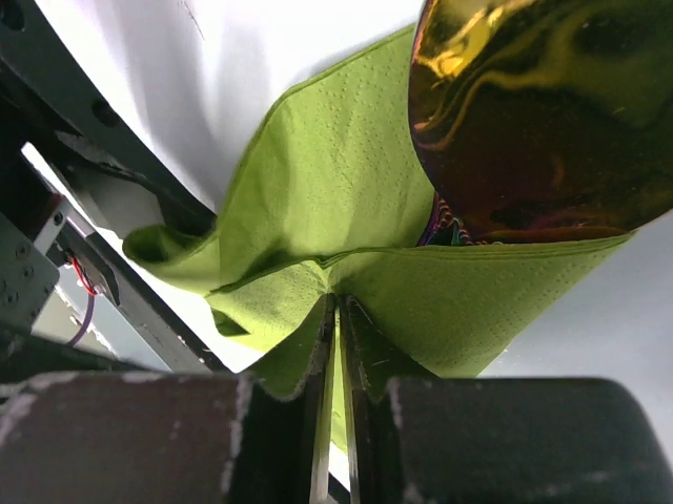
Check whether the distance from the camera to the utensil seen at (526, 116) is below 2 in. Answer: No.
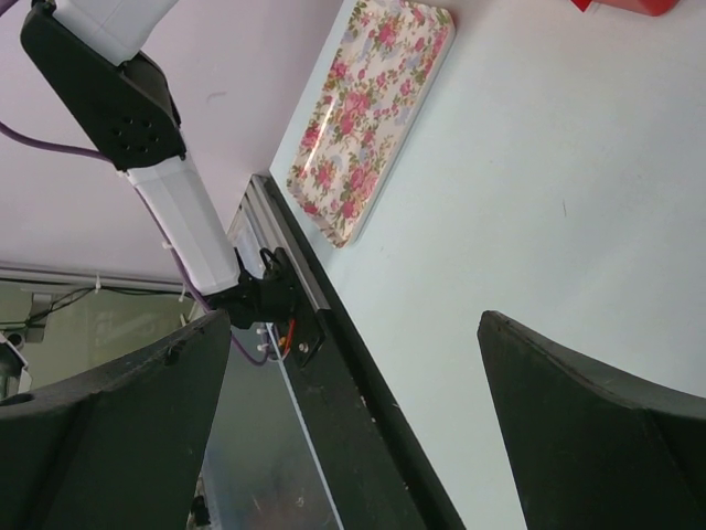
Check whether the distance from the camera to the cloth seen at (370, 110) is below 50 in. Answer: Yes.
